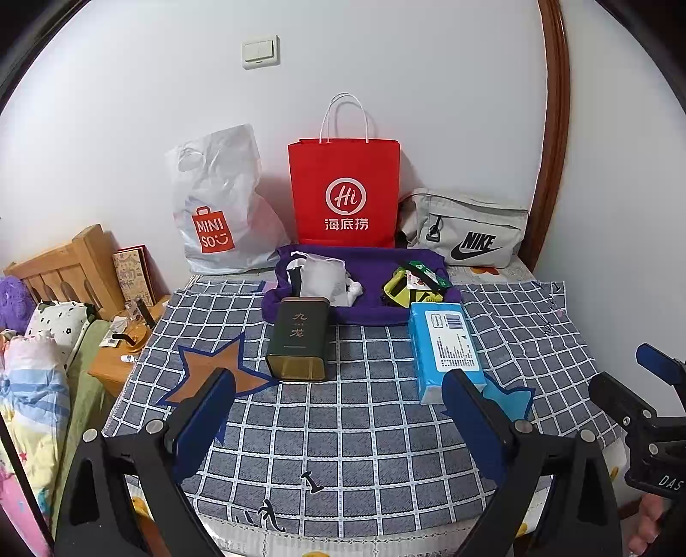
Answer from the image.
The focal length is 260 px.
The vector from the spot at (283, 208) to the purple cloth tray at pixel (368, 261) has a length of 272 millimetres.
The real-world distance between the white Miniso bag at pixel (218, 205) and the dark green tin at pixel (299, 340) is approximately 306 millimetres.
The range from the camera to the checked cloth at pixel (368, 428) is 312 millimetres.
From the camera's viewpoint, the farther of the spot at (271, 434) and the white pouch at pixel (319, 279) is the white pouch at pixel (319, 279).
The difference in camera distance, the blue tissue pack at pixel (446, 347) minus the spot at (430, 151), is -223 millimetres.
